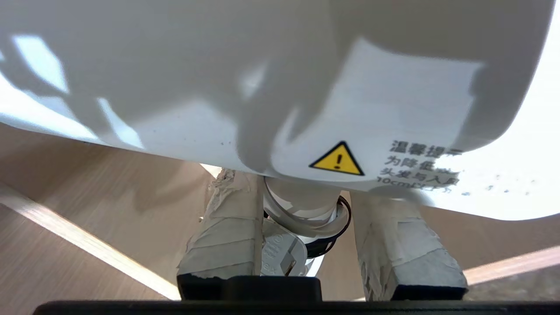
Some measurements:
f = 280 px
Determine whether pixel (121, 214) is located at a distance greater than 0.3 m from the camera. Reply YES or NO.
NO
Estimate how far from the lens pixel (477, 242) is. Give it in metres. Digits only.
0.175
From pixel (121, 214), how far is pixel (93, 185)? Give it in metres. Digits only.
0.024
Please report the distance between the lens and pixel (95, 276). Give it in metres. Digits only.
0.170
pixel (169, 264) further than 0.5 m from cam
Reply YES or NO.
NO
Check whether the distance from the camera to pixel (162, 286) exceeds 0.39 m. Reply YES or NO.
NO
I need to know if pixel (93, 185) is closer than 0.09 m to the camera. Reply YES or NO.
NO
